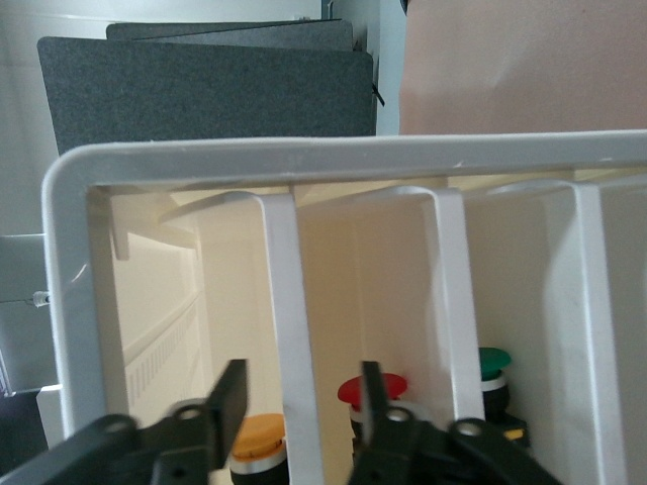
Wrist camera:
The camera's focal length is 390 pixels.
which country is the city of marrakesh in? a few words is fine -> morocco
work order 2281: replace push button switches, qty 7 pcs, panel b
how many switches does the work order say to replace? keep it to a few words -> 7 pcs
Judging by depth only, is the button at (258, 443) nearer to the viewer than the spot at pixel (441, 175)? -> nope
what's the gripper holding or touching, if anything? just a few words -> nothing, it's empty
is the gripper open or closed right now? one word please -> open
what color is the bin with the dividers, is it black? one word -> white
